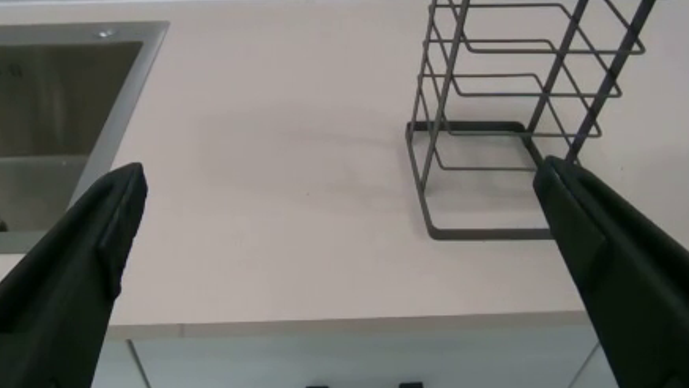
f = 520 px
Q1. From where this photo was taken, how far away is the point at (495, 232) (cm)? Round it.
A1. 41cm

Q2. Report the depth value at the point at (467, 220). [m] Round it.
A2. 0.42m

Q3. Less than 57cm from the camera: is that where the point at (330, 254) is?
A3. Yep

